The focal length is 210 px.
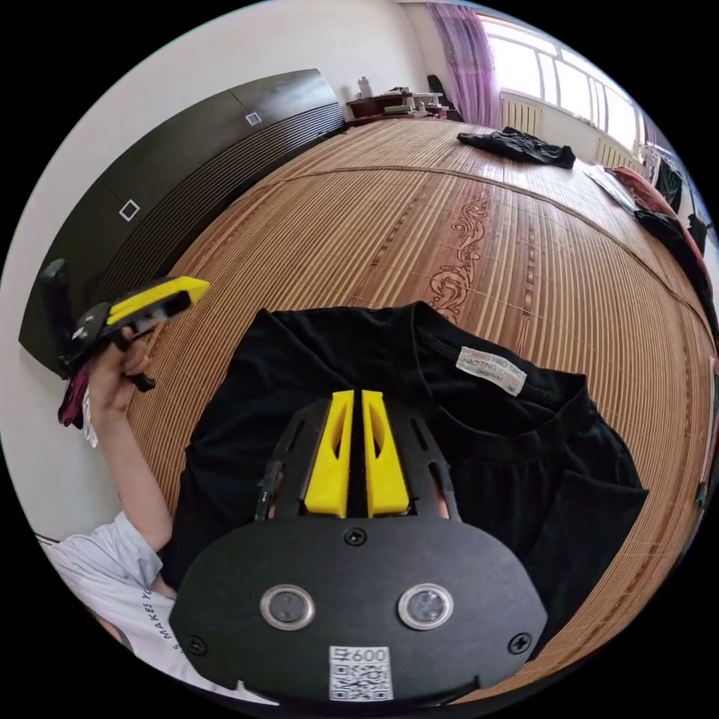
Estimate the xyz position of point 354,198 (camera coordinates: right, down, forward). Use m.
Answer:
(-0.020, -0.541, 0.553)

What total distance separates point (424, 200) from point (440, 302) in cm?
37.0

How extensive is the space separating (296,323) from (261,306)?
0.162 metres

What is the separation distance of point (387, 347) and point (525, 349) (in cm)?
24.1

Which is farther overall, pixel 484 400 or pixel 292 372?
pixel 292 372

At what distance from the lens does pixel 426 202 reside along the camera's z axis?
466 millimetres

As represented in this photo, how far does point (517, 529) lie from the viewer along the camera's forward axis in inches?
7.96

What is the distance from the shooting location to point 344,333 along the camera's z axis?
1.256 feet

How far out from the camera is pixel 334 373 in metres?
0.360

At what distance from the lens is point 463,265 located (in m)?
0.375

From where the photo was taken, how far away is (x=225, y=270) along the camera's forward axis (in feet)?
2.051

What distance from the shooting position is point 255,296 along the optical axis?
0.521m

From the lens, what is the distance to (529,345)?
293 millimetres

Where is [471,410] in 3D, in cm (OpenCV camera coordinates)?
(16.5, 6.3, 28.6)

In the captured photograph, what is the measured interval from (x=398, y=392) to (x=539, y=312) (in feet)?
1.015

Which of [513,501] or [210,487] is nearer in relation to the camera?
[513,501]

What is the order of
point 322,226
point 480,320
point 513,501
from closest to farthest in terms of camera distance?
point 513,501, point 480,320, point 322,226

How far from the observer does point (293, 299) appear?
18.52 inches

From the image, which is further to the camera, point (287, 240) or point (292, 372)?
point (287, 240)

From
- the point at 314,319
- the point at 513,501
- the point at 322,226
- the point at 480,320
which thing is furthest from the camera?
the point at 322,226

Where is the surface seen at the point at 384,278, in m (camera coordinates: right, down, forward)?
(0.050, -0.186, 0.417)

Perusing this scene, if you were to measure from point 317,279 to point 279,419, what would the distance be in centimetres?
32.5

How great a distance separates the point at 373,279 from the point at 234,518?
0.573m
